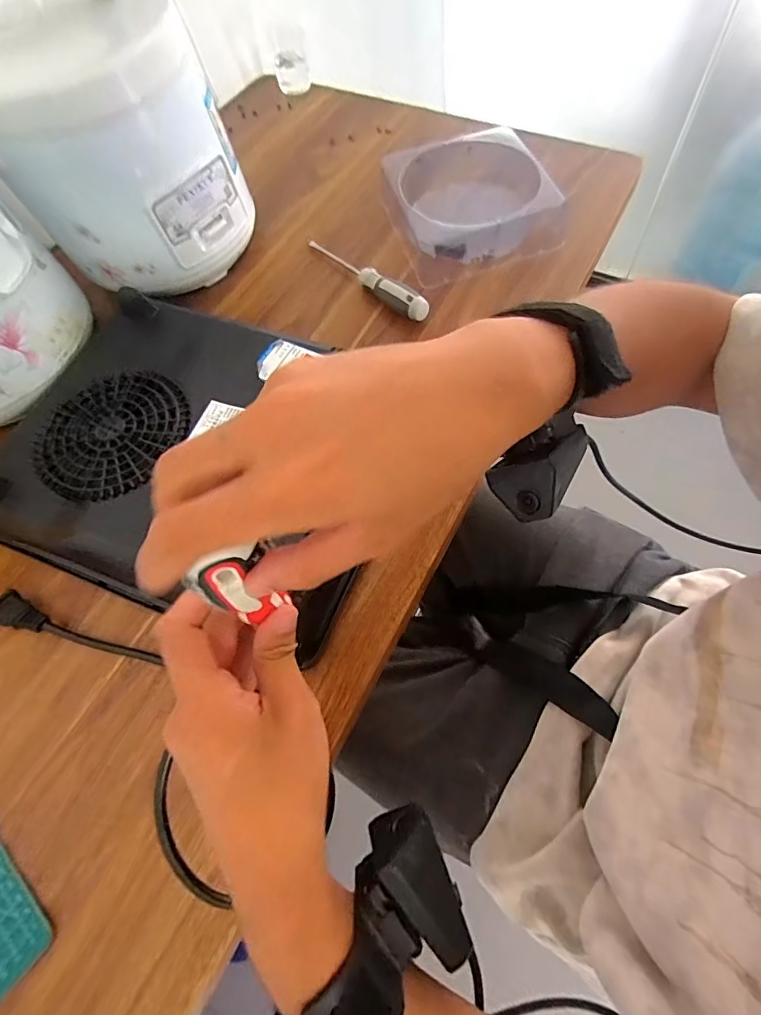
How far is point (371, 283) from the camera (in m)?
0.488
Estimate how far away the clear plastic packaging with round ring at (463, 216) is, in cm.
53.5
